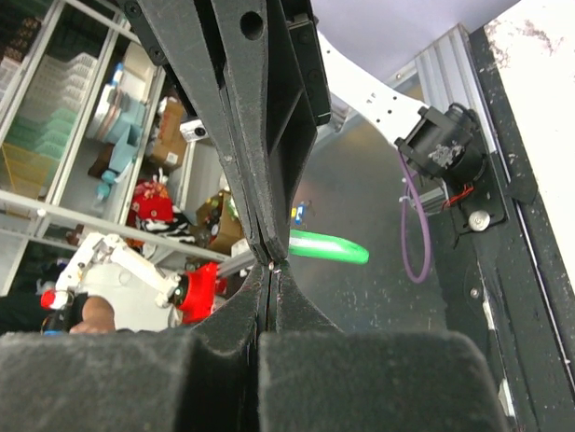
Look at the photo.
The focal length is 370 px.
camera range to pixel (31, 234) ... 202.9 cm
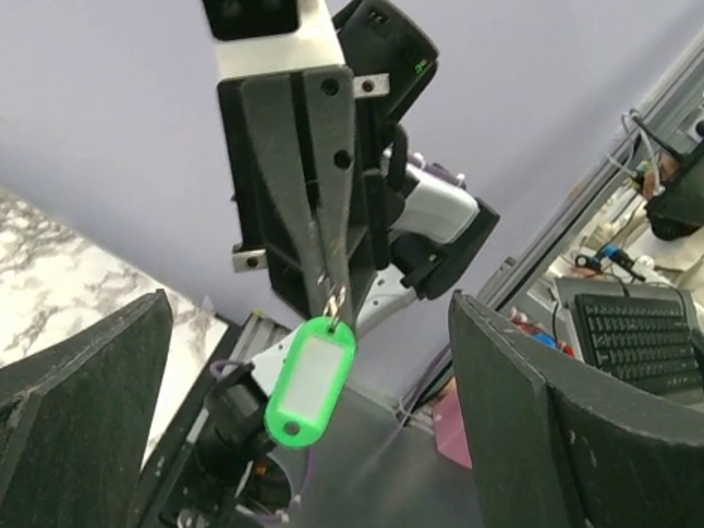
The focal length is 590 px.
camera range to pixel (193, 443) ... 72.0 cm
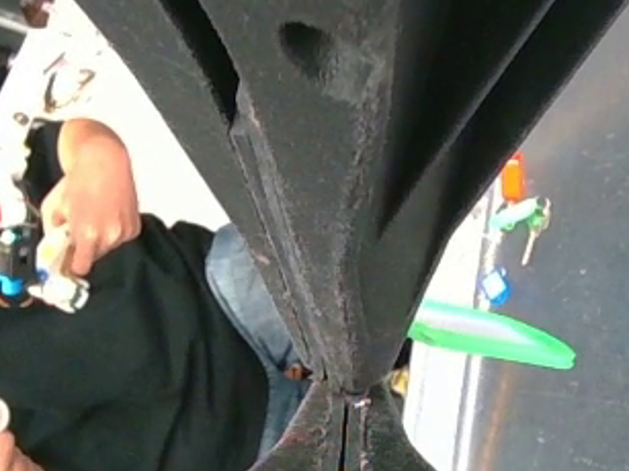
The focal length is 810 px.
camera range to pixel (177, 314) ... 109.5 cm
